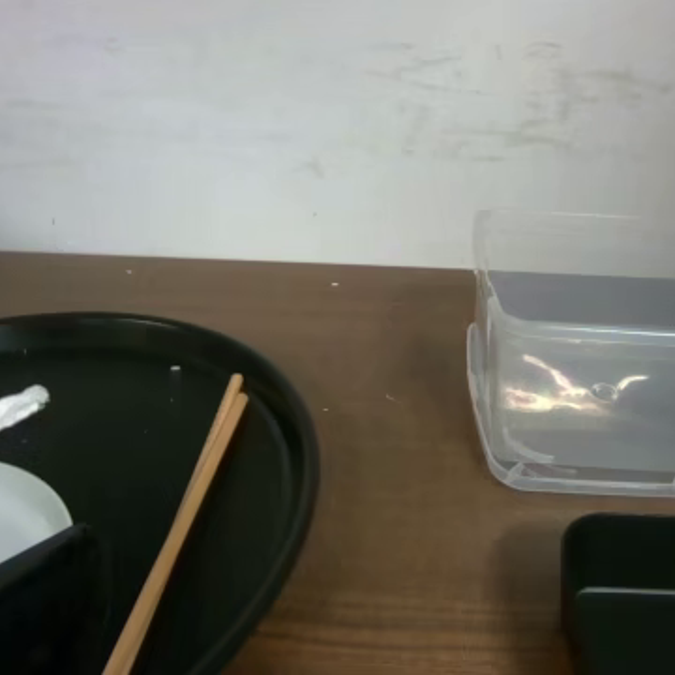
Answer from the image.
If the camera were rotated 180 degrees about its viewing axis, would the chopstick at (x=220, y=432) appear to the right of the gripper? yes
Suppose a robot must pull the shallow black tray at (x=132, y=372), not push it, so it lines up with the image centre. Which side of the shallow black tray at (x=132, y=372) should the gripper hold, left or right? right
